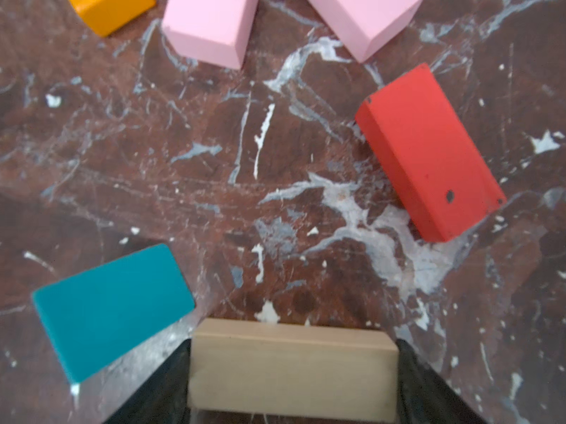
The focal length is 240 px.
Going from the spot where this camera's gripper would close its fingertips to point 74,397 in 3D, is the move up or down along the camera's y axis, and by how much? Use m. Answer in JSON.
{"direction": "down", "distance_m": 0.020}

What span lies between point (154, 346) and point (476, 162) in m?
0.146

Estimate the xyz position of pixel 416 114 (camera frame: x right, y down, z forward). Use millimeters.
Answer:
(52, -35, 91)

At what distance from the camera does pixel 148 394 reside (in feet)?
0.222

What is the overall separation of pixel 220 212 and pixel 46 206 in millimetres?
74

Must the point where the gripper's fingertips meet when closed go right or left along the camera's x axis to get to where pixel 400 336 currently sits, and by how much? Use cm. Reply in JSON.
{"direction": "right", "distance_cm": 4.8}

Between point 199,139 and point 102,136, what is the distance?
0.042 meters

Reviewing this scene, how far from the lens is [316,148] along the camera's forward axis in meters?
0.106

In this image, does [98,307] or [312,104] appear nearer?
[98,307]

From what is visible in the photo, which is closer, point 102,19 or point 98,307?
point 98,307

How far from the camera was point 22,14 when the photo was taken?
111 mm

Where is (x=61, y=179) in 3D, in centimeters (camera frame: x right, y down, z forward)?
(-9.5, -1.3, 10.6)

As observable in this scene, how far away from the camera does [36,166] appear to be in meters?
0.107

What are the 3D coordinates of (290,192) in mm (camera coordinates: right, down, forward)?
(3, -8, 104)

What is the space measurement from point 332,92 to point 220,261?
8.5 centimetres

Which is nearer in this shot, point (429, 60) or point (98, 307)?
point (98, 307)

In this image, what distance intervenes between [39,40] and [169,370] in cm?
14.2

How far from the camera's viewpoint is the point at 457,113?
0.106 m

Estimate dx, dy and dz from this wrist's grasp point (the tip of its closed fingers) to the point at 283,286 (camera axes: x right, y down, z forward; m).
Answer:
(-0.002, -0.021, 0.008)

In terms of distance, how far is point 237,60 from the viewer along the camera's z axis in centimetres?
10.1

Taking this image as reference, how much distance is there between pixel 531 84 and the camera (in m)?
0.106

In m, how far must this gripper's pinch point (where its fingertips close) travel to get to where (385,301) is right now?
0.045

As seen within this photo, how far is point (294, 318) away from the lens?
101 millimetres

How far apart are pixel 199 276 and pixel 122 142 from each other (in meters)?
0.064

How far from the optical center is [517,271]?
3.98 inches
